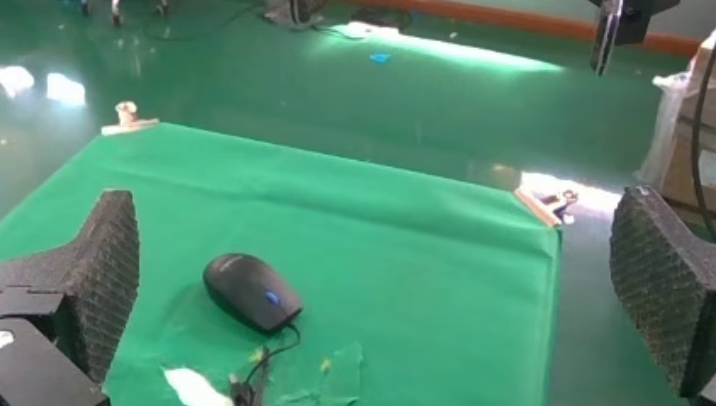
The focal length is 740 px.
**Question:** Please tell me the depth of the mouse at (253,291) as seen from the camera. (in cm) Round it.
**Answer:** Relative to the camera, the mouse at (253,291) sits at a depth of 68 cm.

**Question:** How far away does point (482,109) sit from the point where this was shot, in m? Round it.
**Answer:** Point (482,109) appears at a camera distance of 2.37 m.

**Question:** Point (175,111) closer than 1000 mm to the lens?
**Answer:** no

